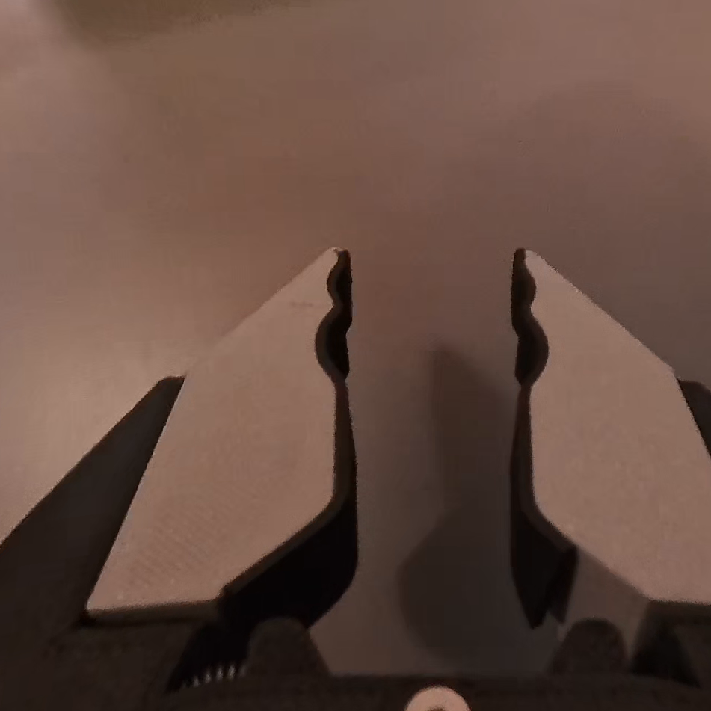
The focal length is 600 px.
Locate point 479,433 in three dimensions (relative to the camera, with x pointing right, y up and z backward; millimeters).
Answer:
(37, -21, -167)

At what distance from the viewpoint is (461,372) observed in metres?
0.17

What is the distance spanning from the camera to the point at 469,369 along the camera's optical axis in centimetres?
17.5

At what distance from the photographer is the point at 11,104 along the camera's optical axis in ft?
0.83

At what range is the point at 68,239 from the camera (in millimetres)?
222

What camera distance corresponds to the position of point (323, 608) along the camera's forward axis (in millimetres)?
78

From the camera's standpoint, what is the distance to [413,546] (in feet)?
0.53

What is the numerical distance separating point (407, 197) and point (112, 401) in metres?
0.11

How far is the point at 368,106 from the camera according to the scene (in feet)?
0.73

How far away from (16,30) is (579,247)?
25.6 cm

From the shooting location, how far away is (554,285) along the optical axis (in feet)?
0.37

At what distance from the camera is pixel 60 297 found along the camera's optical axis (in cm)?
21.2

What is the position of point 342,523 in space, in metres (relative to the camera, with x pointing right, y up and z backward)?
(-0.001, -0.020, -0.076)

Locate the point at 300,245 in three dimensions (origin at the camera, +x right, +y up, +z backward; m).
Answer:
(-0.016, 0.037, -0.203)
